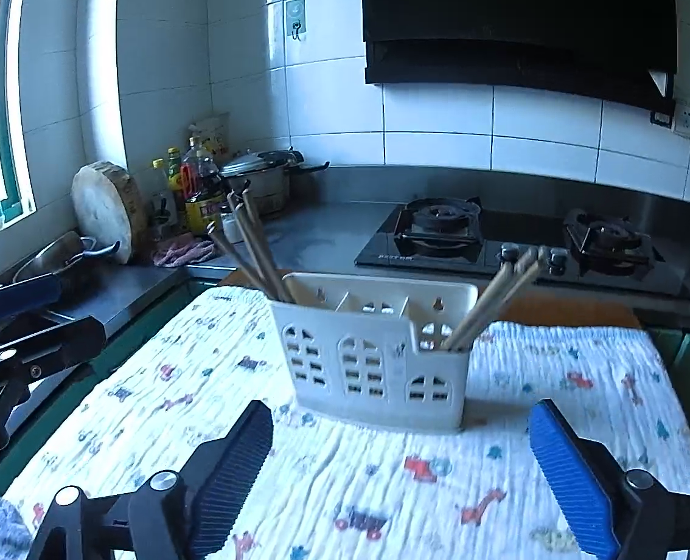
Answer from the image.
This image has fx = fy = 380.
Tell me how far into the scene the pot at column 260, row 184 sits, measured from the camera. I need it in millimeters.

1092 millimeters.

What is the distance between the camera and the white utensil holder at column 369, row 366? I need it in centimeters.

33.9 centimeters.

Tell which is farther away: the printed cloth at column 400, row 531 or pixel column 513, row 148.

Pixel column 513, row 148.

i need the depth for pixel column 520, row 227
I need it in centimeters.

92.1 centimeters.

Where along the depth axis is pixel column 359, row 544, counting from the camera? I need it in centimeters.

25.4 centimeters.

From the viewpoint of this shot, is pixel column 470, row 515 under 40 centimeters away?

Yes.

